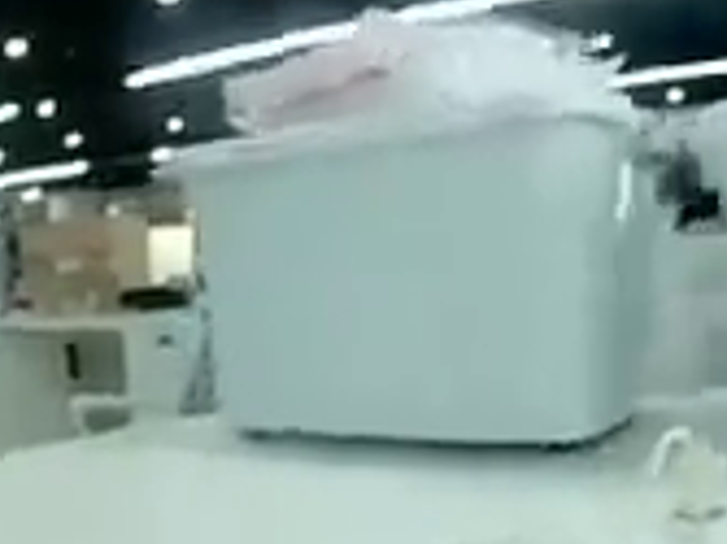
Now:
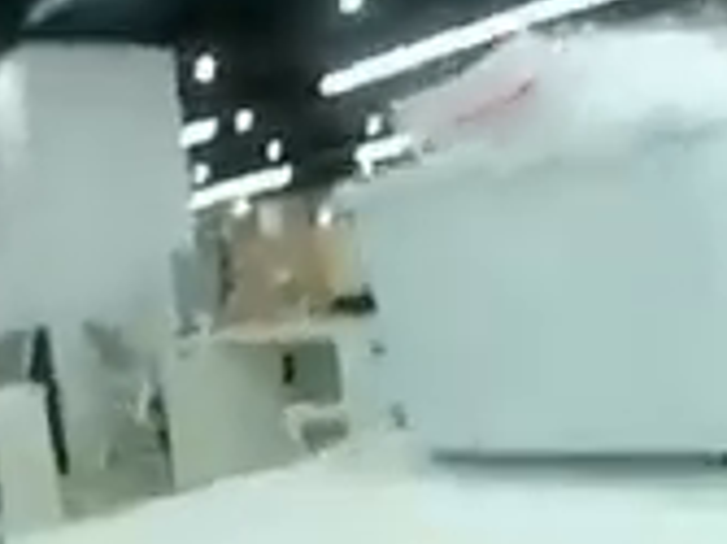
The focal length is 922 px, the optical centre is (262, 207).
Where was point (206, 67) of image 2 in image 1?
[17, 48]
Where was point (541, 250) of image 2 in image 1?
[378, 229]
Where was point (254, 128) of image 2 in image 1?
[56, 117]
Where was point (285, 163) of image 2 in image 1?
[80, 156]
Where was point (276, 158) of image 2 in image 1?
[73, 150]
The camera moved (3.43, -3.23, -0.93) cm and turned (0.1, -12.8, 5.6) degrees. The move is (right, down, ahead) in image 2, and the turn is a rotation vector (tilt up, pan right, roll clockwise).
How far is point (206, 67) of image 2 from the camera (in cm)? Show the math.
In image 1: (17, 48)
Lens distortion: too large to triangulate
Depth: about 574.1 cm
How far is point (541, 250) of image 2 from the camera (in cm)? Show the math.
In image 1: (378, 229)
Lens distortion: too large to triangulate
Depth: about 71.4 cm
